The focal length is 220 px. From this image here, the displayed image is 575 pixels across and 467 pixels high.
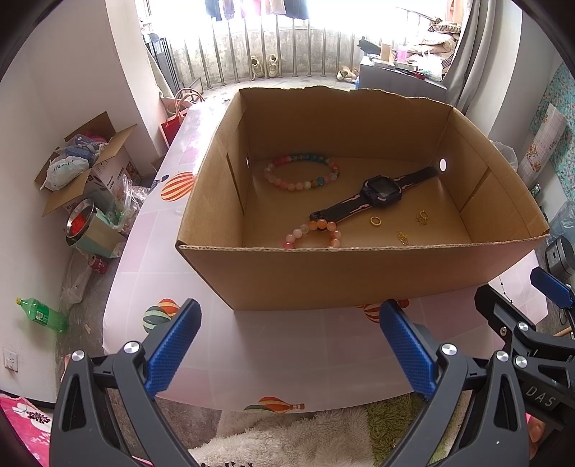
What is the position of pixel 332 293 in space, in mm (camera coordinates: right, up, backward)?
(31, -36, -150)

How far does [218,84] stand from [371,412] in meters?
2.460

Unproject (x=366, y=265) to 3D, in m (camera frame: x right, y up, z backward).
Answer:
(0.040, -0.012, -0.107)

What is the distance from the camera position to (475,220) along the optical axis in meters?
0.207

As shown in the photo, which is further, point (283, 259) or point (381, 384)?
point (381, 384)

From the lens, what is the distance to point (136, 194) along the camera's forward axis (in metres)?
0.775

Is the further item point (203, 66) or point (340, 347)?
point (203, 66)

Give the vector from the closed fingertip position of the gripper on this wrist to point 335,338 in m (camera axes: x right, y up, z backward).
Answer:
(0.041, -0.048, -0.045)

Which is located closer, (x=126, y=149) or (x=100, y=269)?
(x=100, y=269)

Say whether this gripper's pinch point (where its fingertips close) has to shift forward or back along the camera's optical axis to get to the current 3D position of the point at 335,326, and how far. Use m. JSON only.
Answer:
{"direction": "forward", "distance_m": 0.050}

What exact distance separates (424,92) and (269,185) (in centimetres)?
128.5

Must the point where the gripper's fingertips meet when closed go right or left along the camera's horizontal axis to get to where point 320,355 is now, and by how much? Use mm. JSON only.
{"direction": "right", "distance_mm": 28}

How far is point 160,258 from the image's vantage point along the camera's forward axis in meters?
0.224

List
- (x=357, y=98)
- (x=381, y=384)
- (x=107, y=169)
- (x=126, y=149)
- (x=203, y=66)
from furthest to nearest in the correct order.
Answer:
(x=203, y=66)
(x=126, y=149)
(x=107, y=169)
(x=357, y=98)
(x=381, y=384)

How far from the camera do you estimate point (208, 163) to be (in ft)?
0.480

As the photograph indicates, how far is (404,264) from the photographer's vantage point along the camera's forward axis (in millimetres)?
111

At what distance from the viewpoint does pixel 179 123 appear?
2.940ft

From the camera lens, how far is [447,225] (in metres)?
0.234

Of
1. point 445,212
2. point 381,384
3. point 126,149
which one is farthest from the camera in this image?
point 126,149

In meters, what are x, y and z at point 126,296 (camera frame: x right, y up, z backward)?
(-0.186, -0.063, -0.200)

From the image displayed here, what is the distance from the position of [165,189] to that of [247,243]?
16.4cm

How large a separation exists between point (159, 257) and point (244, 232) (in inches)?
4.14

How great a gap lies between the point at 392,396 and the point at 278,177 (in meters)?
0.285

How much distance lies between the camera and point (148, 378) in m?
0.053

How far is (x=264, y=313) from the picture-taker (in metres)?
0.191

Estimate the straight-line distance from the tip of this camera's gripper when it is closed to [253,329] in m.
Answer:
0.075

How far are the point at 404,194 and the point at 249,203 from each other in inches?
8.07
